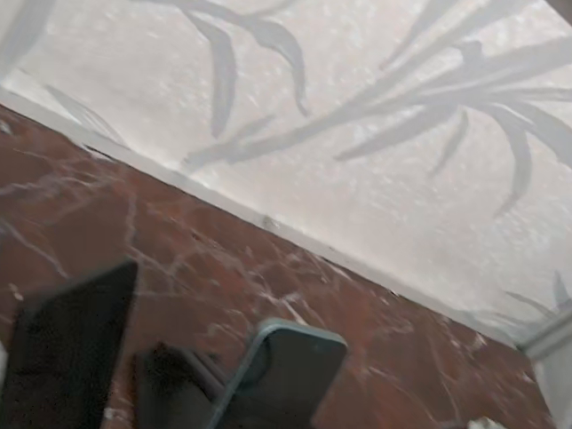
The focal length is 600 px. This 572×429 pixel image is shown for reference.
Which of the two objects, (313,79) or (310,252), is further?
(310,252)

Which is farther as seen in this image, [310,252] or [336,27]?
[310,252]

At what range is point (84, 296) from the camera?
289mm

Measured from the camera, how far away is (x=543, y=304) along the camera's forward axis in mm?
903

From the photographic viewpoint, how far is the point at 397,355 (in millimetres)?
693

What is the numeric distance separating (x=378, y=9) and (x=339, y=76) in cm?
7.7

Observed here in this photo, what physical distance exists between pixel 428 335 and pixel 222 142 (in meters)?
0.339

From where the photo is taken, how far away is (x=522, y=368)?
0.872m

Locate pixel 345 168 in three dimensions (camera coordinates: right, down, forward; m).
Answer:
(0.066, -0.053, 0.671)

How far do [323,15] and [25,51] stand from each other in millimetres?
272

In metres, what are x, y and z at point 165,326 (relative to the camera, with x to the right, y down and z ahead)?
(-0.097, 0.079, 0.500)

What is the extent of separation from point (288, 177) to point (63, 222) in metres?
0.261

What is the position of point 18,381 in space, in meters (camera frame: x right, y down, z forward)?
(-0.118, 0.066, 0.278)

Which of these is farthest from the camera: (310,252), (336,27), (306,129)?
(310,252)

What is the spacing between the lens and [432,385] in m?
0.707

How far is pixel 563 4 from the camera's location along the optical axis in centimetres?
55.2

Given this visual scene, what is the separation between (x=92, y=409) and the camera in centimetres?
34.6

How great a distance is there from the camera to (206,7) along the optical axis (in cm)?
51.0

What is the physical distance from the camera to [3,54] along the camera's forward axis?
0.517 metres

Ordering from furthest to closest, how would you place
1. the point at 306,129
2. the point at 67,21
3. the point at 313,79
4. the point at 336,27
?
the point at 306,129 → the point at 313,79 → the point at 336,27 → the point at 67,21

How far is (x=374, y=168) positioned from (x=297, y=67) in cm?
16.2

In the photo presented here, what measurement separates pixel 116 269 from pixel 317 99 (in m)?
0.344

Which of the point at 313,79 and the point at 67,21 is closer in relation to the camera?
the point at 67,21
